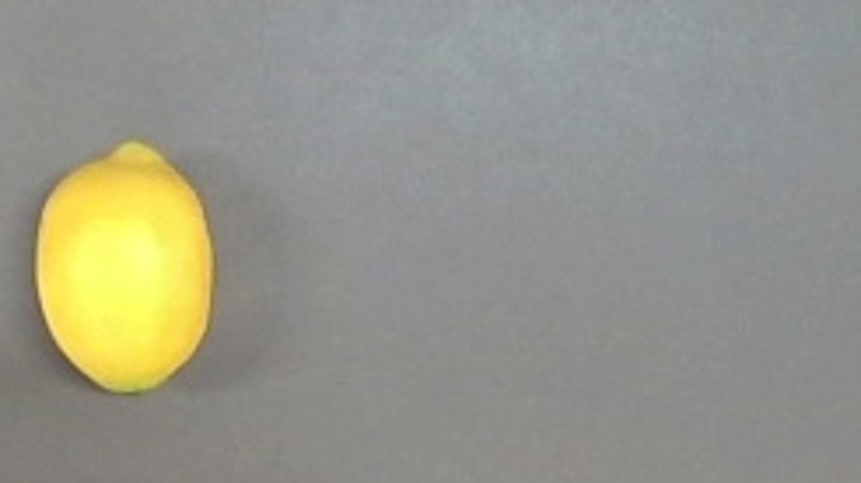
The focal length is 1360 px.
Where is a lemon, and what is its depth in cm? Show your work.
Location: (127, 264)
Endpoints: (124, 145), (124, 390)
Span in the image = 390 - 145 = 245 px
Physical span ≈ 9.0 cm
Depth = focal length × physical span / span in the image = 1360 × 9.0 / 245 = 50.0 cm
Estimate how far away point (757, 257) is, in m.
0.531
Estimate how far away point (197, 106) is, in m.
0.526
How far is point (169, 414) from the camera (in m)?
0.546
